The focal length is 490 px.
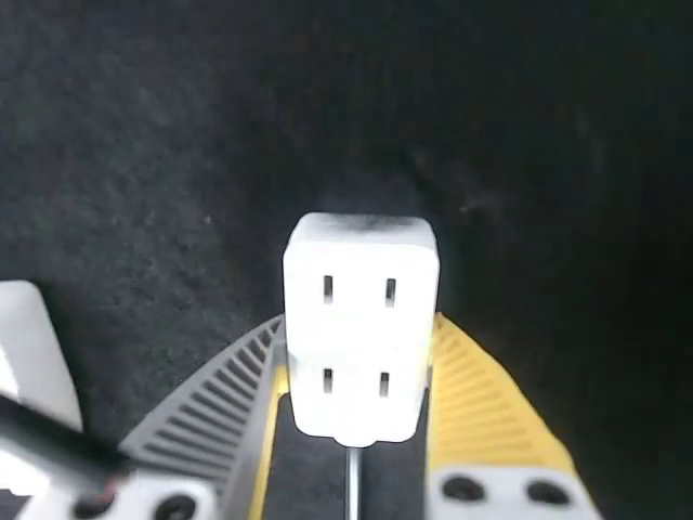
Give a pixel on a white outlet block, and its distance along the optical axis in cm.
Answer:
(360, 282), 9.4 cm

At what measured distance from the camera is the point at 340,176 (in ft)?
0.352

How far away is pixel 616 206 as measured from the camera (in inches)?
4.26

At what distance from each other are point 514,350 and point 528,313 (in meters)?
0.010

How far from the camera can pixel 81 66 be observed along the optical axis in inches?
3.99

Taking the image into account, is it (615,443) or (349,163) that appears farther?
(615,443)

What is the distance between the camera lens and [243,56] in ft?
0.327

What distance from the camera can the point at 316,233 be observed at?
9.4 cm

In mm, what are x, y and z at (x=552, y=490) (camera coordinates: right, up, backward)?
(32, -35, -74)

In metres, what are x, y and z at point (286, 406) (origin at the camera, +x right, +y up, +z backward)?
(-0.013, -0.040, -0.128)

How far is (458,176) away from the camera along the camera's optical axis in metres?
0.107

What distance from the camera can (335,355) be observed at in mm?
102

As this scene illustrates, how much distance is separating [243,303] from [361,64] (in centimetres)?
6.0

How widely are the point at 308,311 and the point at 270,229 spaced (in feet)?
0.079

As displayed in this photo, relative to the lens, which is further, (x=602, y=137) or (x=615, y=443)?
(x=615, y=443)

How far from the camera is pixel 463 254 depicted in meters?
0.113

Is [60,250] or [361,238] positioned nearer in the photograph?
[361,238]

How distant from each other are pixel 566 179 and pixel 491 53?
3.1 cm
